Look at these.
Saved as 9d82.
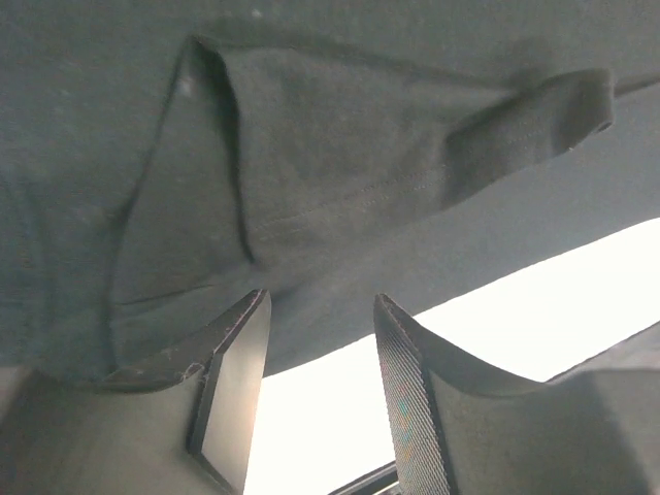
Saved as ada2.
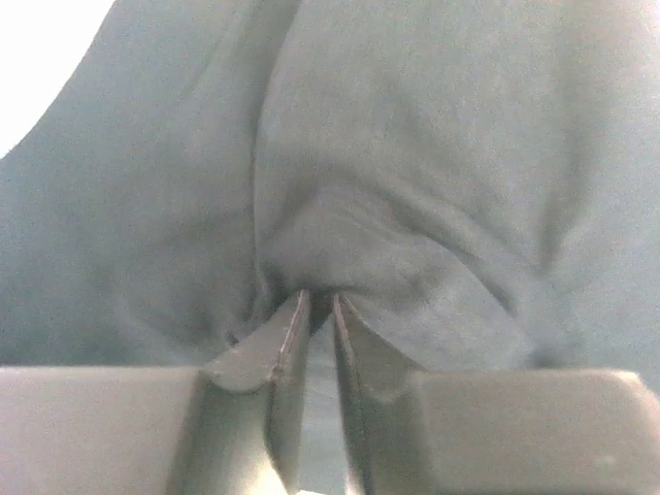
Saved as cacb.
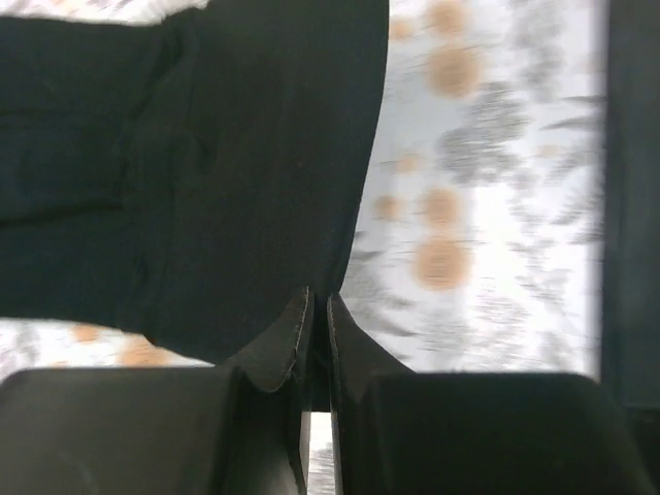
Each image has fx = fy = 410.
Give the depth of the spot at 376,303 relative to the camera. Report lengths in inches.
11.9in
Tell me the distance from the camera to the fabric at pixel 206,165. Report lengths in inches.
11.8in
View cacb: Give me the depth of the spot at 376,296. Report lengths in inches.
11.9in
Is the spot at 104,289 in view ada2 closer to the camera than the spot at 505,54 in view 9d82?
Yes
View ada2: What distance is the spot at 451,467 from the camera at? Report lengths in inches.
1.2in
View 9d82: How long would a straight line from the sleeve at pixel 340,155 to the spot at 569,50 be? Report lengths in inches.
5.2in
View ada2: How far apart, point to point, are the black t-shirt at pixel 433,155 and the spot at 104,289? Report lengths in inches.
4.5in
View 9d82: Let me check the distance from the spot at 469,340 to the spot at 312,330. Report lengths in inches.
5.5in
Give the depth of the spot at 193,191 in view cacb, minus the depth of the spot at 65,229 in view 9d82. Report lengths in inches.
6.3in
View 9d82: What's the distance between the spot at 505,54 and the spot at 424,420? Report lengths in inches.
6.8in
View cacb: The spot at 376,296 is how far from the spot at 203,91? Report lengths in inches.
8.0in
